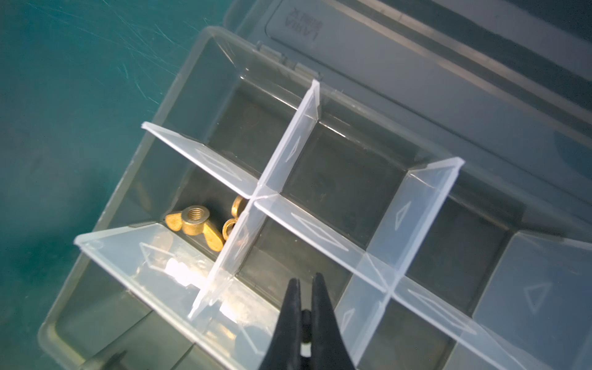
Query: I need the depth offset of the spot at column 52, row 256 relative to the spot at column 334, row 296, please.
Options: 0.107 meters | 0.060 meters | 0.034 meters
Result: 0.034 meters
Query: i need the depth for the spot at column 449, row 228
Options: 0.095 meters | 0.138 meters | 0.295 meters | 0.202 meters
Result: 0.138 meters
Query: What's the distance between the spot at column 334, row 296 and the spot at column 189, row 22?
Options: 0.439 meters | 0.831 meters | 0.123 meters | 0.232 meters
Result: 0.232 meters
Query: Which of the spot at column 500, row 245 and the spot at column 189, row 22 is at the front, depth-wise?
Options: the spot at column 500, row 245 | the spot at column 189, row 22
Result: the spot at column 500, row 245
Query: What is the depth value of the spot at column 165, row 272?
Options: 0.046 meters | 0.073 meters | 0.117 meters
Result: 0.117 meters
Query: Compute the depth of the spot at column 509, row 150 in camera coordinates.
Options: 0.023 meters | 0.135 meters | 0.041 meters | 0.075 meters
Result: 0.135 meters
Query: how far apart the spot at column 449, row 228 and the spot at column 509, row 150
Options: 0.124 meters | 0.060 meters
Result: 0.060 meters
